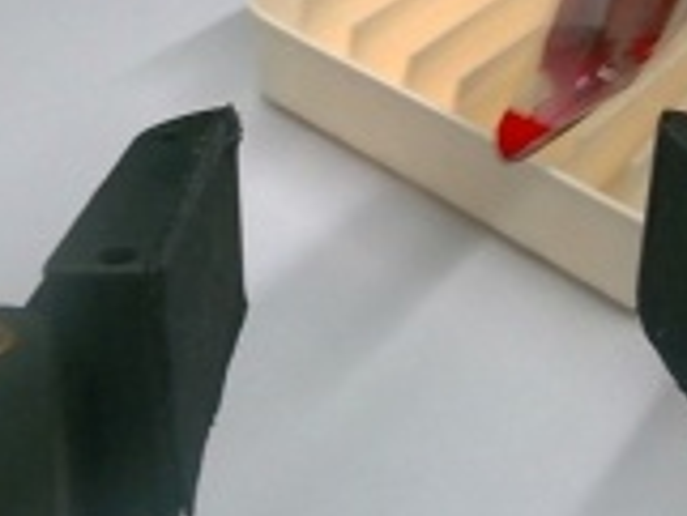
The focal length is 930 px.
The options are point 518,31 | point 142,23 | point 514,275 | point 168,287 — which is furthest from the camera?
point 142,23

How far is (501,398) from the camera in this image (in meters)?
0.32

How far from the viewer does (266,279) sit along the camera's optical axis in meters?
0.35

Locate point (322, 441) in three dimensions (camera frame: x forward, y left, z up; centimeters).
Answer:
(29.9, 0.6, -5.9)

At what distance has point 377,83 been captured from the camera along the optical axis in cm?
35.3

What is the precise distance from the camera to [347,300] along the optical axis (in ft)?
1.12

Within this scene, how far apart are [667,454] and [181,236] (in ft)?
0.85

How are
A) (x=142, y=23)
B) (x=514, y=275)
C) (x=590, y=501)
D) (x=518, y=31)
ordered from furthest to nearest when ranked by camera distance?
(x=142, y=23)
(x=518, y=31)
(x=514, y=275)
(x=590, y=501)

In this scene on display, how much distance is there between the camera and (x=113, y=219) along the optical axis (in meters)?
0.09

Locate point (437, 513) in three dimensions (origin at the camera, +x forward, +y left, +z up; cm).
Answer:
(28.5, -2.9, -7.8)

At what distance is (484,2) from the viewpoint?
0.43 m

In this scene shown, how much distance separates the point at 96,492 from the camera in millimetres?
88

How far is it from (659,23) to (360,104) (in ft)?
0.51

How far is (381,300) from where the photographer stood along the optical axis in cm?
34.4

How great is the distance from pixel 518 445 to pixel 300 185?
143 mm

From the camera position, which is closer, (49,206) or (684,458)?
(684,458)

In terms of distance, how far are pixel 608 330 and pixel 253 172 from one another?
0.513 ft

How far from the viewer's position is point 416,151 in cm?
36.5

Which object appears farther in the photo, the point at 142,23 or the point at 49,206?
the point at 142,23

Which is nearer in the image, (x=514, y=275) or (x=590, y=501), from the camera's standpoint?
(x=590, y=501)

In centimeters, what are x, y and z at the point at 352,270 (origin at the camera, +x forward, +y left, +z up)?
(35.3, -0.4, -0.5)

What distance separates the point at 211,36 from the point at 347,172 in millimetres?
118

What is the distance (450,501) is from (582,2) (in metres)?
0.15
